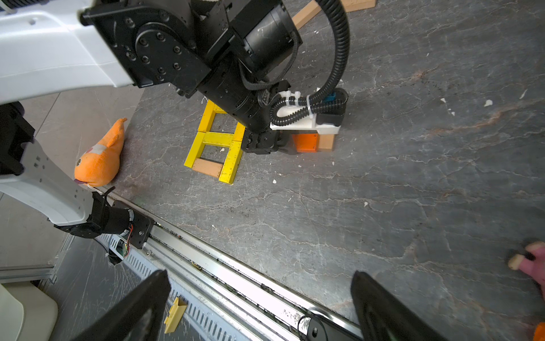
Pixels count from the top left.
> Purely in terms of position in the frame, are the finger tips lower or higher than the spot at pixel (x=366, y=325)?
Higher
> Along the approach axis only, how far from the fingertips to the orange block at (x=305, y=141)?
About 0.265 m
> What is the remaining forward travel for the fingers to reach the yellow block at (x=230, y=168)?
About 0.306 m
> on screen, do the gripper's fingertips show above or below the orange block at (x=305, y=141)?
Below
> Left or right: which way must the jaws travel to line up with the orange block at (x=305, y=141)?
Right
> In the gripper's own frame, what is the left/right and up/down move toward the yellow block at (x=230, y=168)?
0.074 m left and 0.092 m down
